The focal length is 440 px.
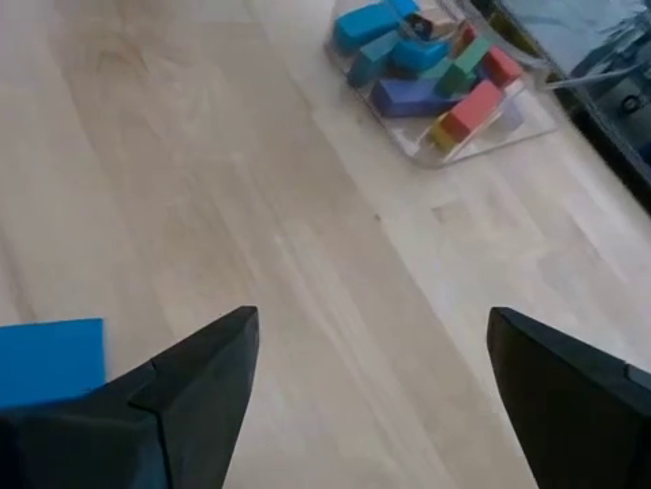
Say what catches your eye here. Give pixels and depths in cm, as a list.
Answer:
- blue cube (40, 360): 15.7 cm

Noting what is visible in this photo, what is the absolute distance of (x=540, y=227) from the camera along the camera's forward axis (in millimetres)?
338

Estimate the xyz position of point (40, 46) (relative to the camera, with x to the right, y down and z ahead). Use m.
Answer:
(-0.162, -0.112, 0.250)

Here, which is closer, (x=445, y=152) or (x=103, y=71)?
(x=103, y=71)

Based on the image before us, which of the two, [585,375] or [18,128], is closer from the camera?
[585,375]

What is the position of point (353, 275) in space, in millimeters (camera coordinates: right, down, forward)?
(16, 17, 251)

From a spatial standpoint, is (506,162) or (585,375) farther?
(506,162)

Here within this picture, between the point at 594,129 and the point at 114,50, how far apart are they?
0.435 metres

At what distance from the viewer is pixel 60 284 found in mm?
191

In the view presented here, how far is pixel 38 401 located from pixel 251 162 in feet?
0.533

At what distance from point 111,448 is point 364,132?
0.960 feet

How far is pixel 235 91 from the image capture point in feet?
0.949

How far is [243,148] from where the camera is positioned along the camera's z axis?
10.54 inches

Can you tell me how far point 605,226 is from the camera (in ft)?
1.230

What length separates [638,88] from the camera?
92.06 inches

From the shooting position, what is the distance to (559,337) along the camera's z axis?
0.085 metres

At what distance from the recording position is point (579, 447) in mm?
71

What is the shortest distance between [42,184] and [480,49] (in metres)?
0.335
